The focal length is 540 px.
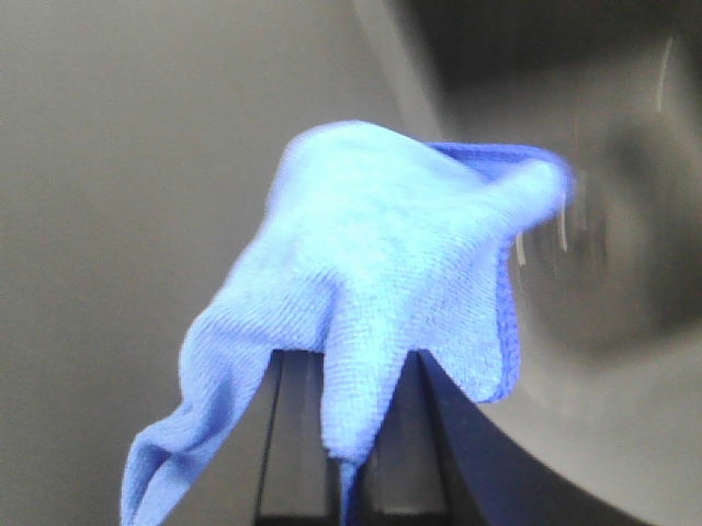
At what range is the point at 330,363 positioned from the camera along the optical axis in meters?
0.098

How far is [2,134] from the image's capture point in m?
0.420

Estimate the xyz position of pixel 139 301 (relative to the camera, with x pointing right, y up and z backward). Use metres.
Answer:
(-0.136, -0.037, -0.349)

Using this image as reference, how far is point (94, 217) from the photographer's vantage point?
15.08 inches

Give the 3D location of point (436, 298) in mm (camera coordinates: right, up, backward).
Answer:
(17, -11, -113)

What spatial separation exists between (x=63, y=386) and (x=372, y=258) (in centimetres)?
28.0

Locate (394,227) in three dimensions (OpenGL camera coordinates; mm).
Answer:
(9, 4, -116)

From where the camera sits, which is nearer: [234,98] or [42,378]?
[42,378]

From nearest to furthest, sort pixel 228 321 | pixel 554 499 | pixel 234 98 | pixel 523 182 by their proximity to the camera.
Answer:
pixel 554 499 < pixel 228 321 < pixel 523 182 < pixel 234 98

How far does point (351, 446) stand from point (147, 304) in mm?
294

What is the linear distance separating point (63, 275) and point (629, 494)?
36.0 centimetres

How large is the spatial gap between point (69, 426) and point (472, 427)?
11.60 inches

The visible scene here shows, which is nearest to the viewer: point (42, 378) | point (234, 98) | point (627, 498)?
point (627, 498)

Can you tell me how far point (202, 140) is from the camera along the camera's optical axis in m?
0.425

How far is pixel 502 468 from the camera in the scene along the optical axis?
0.075m

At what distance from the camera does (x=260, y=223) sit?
391 mm

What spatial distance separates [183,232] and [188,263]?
26 mm

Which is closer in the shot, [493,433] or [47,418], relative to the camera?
[493,433]

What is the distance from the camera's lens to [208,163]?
1.353ft

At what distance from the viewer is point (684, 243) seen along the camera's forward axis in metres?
0.603

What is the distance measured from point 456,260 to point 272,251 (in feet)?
0.141

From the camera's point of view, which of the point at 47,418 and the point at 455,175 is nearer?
the point at 455,175

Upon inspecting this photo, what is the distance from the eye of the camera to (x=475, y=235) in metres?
0.117
